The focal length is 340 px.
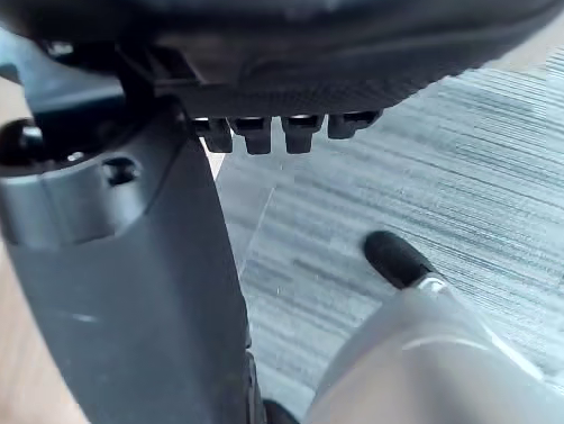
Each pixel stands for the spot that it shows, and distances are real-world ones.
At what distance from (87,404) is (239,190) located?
0.596 m

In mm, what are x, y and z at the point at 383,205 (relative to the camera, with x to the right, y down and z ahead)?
(175, -12, 595)

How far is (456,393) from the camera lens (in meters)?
0.113

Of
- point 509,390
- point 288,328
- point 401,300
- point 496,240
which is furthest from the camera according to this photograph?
point 288,328

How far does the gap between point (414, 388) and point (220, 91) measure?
4.38 inches

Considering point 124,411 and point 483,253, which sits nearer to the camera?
point 124,411

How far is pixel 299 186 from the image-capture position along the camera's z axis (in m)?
0.627

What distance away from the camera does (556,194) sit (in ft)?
1.781

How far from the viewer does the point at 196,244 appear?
0.064 m

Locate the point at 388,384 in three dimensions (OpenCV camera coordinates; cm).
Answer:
(3.7, 5.9, 12.0)

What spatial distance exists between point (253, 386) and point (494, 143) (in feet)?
1.990

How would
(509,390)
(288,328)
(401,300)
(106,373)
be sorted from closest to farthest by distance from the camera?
(106,373)
(509,390)
(401,300)
(288,328)

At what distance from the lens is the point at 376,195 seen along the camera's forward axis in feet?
1.963

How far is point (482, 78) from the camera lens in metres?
0.570

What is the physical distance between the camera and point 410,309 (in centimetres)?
21.3

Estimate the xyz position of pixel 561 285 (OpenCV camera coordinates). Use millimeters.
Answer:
(425, 111, 536)

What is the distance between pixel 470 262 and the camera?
56.4 centimetres

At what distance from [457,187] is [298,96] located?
0.578 metres

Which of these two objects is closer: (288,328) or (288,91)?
(288,91)

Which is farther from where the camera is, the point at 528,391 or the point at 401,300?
the point at 401,300

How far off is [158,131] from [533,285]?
64.9 cm

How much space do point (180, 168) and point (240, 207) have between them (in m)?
0.593

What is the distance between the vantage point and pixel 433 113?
1.917 ft
